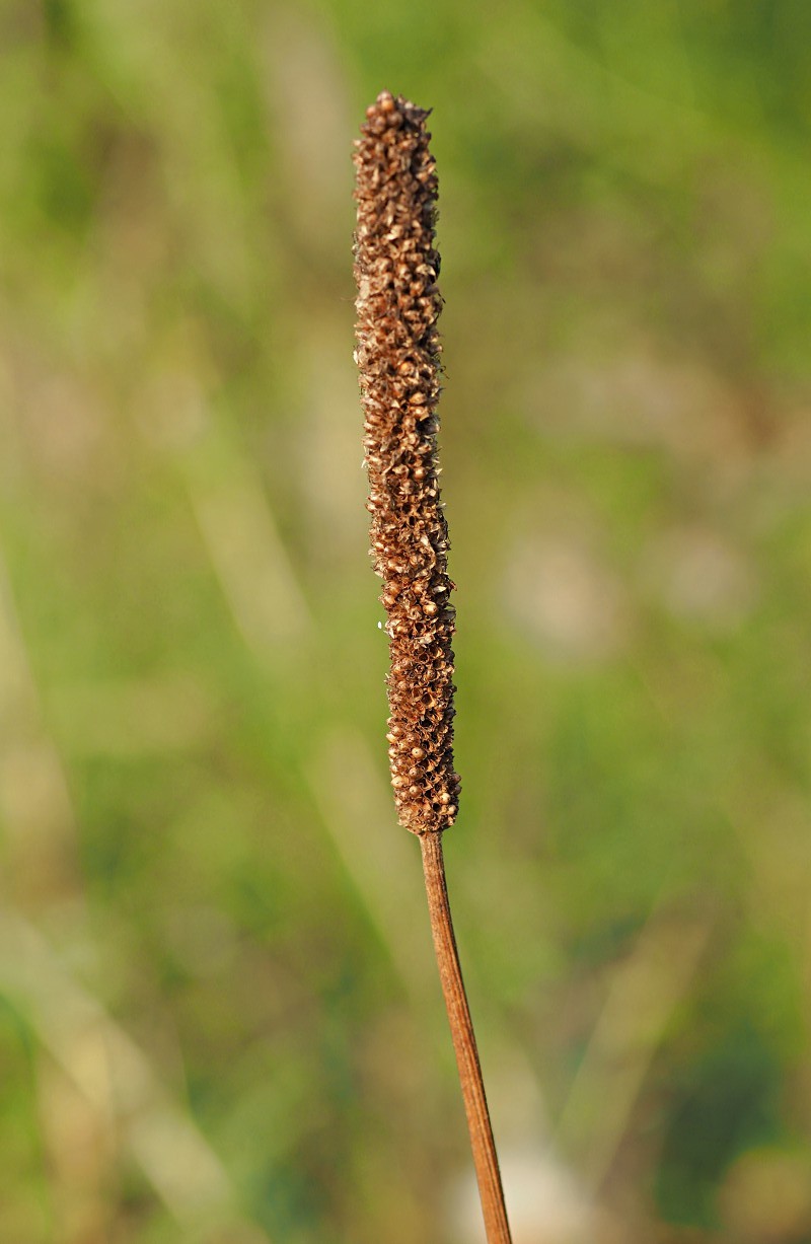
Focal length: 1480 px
(1) What distance is the surface at (x=386, y=160) from the camera at in cm?
Solution: 14.3 cm
(2) What depth does the camera see the dried seed capsule at in cm?
Solution: 15.2 cm
(3) From where this photo was taken, how far away is the surface at (x=433, y=641) in cm?
Solution: 15.6 cm
(4) How far is the surface at (x=433, y=641) to the dried seed capsule @ (x=404, y=450) in cm?
Solution: 2.0 cm
